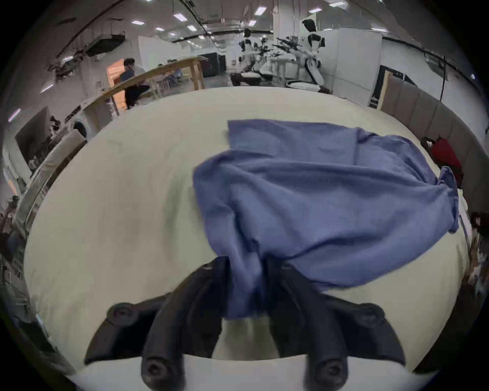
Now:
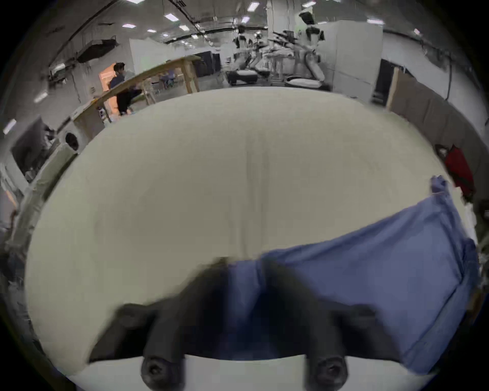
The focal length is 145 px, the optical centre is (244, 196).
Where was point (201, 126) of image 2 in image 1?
[215, 110]
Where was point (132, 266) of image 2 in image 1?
[160, 181]
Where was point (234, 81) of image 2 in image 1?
[238, 83]
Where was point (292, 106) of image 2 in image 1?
[287, 100]
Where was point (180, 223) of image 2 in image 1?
[203, 155]
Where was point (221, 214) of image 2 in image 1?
[232, 150]
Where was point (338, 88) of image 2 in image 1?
[337, 93]
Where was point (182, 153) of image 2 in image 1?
[201, 124]
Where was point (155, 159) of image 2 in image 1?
[179, 127]
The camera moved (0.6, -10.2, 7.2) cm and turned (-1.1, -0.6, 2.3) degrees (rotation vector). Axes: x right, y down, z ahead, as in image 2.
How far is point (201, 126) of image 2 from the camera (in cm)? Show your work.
Same point in image 1: (215, 110)
Lens distortion: too large to triangulate
Estimated depth ≈ 31.8 cm
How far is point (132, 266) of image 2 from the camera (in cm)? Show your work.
Same point in image 1: (160, 181)
Lens distortion: too large to triangulate
Estimated depth ≈ 12.1 cm
